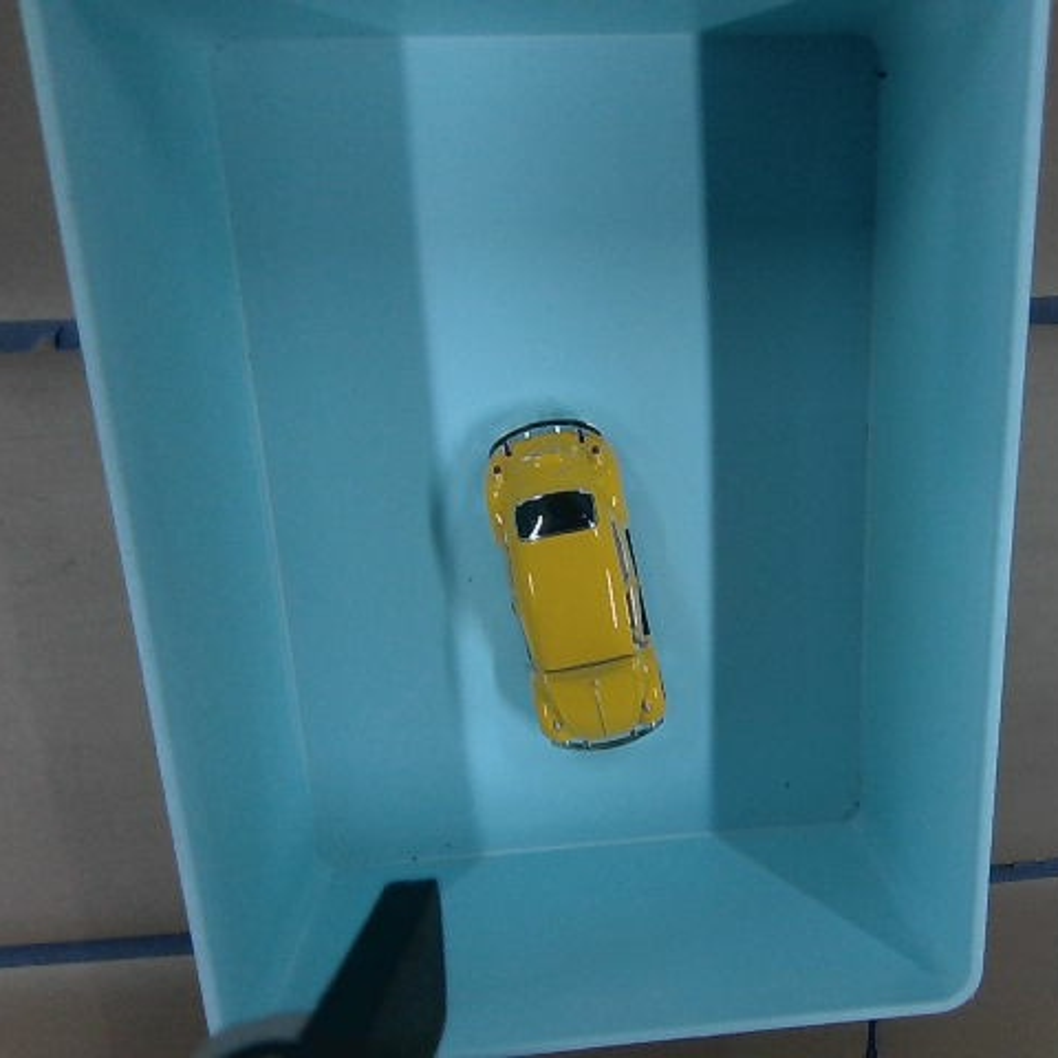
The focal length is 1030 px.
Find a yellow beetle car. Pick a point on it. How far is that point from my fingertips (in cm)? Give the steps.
Where the fingertips would meet: pixel (745, 898), depth ≈ 16.0 cm
Yellow beetle car: pixel (556, 497), depth ≈ 34.1 cm
Forward = object depth - fingertip depth = 34.1 - 16.0 = 18.1 cm
Right of the fingertips ≈ -5.0 cm
Down from the fingertips ≈ -6.8 cm
Total distance = √(forward² + right² + down²) = √(18.1² + (-5.0)² + (-6.8)²) = 20.0 cm
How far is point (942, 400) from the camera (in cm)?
32.1
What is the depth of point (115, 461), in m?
0.258
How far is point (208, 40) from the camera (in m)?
0.314
